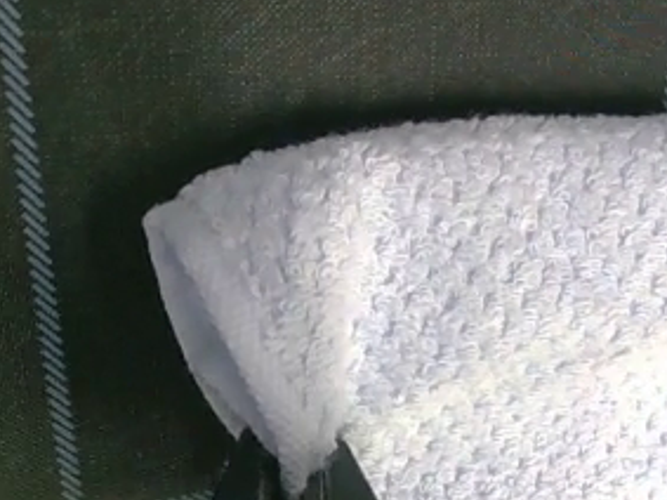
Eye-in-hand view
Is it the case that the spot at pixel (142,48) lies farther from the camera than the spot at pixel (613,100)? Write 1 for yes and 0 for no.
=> 0
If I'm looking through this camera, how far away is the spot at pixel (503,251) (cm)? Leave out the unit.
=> 14.3
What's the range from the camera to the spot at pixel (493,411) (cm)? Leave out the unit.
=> 15.2
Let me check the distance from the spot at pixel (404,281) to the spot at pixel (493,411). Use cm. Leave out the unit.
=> 3.0
